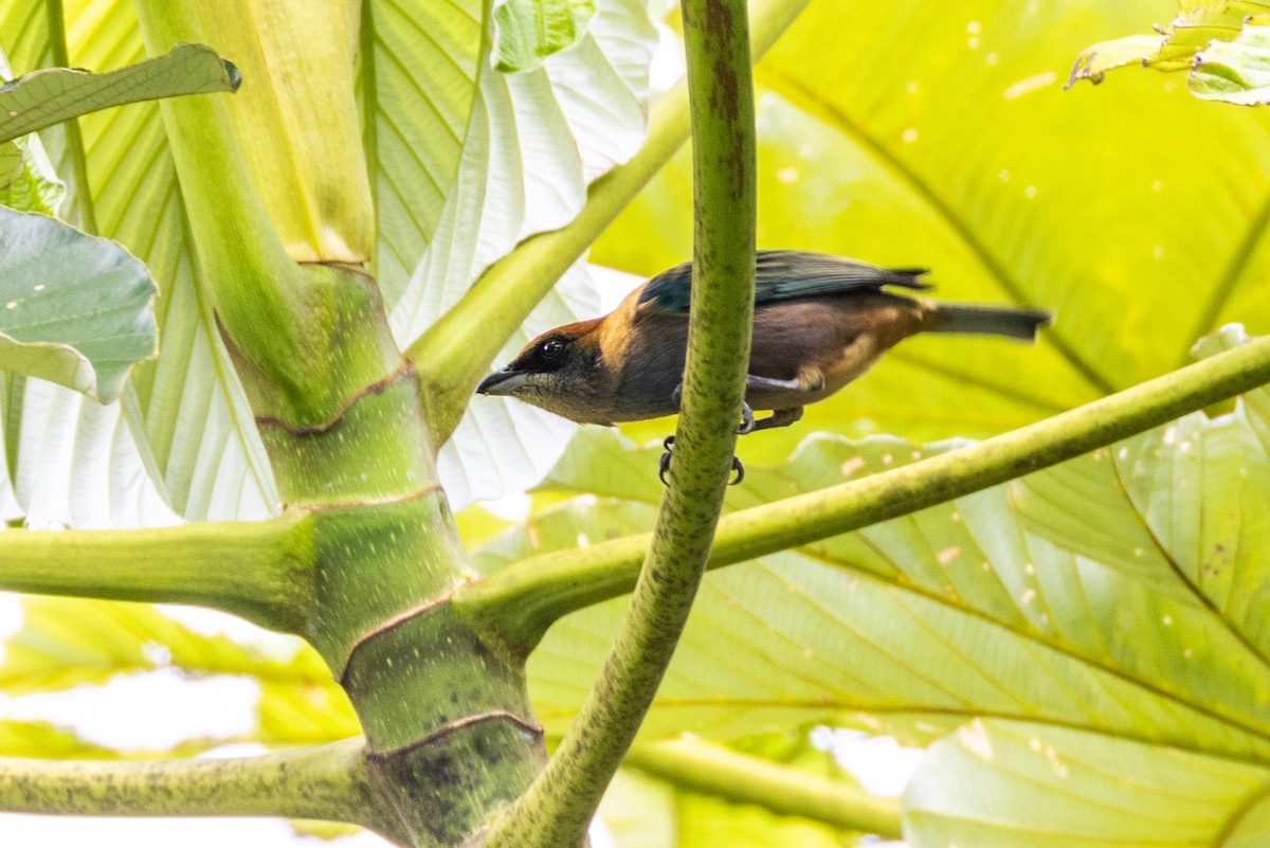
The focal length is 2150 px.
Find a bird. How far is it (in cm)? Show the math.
Location: (786, 342)
Endpoints: (476, 388), (1046, 311)
Span in pixels = √((1046 - 476)² + (388 - 311)²) = 575 px
Physical span ≈ 14.0 cm
Depth = focal length × physical span / span in pixels = 2150 × 14.0 / 575 = 52.3 cm
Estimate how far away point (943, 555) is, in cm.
54.7
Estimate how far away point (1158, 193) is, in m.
0.635
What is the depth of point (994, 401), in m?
0.668
